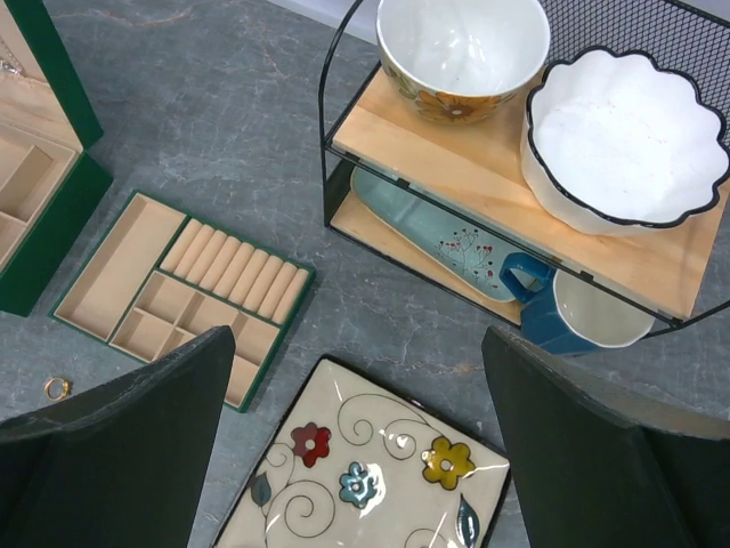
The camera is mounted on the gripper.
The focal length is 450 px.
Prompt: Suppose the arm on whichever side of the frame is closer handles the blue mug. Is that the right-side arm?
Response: Yes.

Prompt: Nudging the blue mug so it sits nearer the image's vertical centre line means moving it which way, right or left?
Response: Left.

